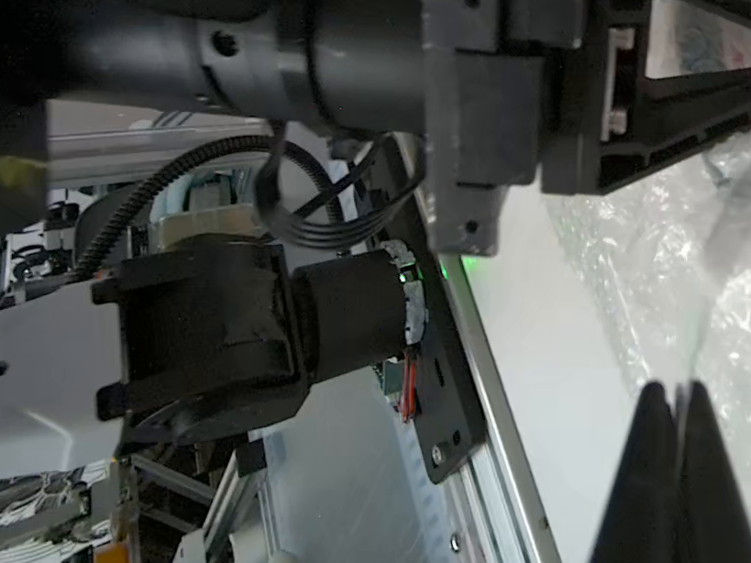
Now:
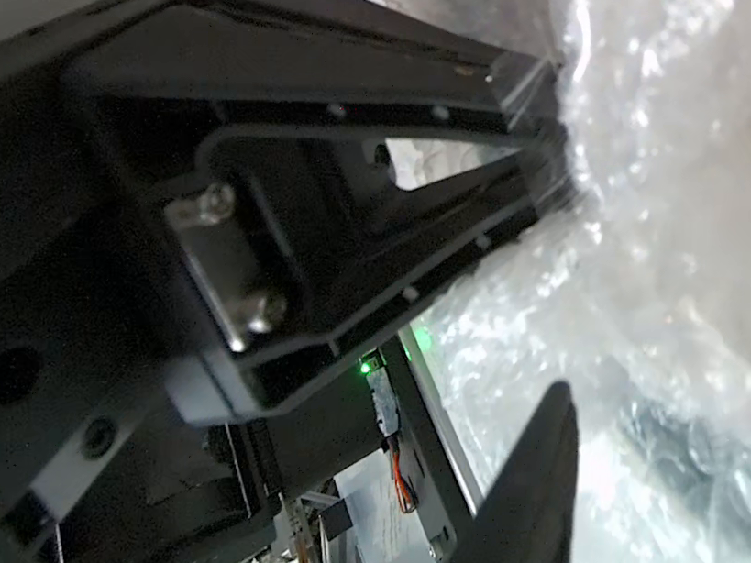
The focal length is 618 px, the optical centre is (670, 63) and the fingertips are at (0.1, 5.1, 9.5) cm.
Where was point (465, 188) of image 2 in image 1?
[732, 79]
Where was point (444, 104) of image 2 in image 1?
out of view
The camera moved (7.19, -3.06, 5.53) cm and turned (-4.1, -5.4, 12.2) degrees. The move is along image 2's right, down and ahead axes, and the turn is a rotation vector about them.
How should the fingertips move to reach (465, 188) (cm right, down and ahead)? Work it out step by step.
Same point in image 1: (732, 79)
Lens distortion: small
Without the rotation = (732, 79) rotated by (4.1, 5.4, -12.2) degrees = (789, 15)
Parallax in x = 789 − 465 = 324 px
Pixels from centre = 789 − 670 = 119 px
Depth = (focal length × move right − pixels from centre × move ahead) / parallax = (618 × 7.19 − 119 × 5.53) / 324 = (4443.42 − 658.07) / 324 = 3785.35 / 324 = 11.7 cm
Right of the camera ≈ -3.9 cm
Down from the camera ≈ 2.2 cm
Offset = (right, down, depth) − fingertips = (-3.9, 2.2, 11.7) − (0.1, 5.1, 9.5) = (-4.0, -2.9, 2.2) cm
Between the fingers? no
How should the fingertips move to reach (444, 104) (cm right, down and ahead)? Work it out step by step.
Same point in image 1: out of view, so can't triangulate
Estimated depth ≈ 9.9 cm
Right of the camera = (x − centre x) × depth / focal length = (444 − 670) × 9.9 / 618 = -3.6 cm
Down from the camera = (y − centre y) × depth / focal length = (104 − 63) × 9.9 / 618 = 0.7 cm
Offset = (right, down, depth) − fingertips = (-3.6, 0.7, 9.9) − (0.1, 5.1, 9.5) = (-3.7, -4.4, 0.4) cm
Between the fingers? no
